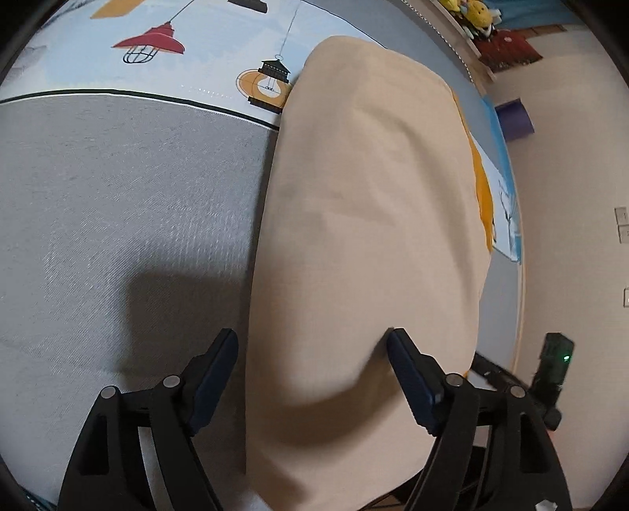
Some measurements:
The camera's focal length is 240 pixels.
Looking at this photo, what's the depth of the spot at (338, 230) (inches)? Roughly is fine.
Maybe 4 in.
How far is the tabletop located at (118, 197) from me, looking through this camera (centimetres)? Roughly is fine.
Somewhere near 11 cm.
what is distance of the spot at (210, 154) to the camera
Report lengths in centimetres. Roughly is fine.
Its depth is about 14 cm.
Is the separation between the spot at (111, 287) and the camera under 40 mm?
No.
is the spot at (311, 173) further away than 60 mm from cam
Yes.
